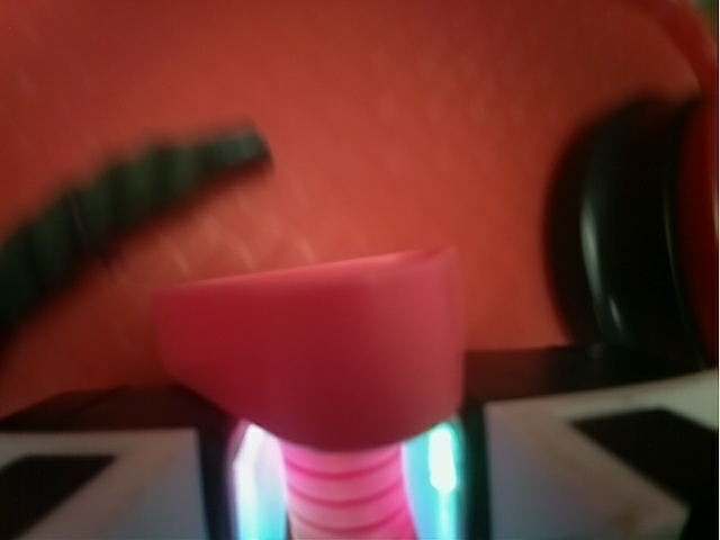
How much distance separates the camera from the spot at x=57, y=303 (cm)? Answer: 6.2
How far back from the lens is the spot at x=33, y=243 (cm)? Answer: 6.1
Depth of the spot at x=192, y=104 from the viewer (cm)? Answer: 6.8
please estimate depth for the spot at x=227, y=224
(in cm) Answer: 7.0
